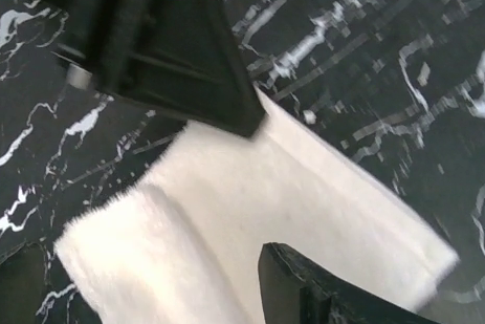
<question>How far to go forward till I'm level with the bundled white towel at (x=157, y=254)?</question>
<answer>Something like 63 millimeters.</answer>
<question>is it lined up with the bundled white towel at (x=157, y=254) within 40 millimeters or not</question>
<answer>No</answer>
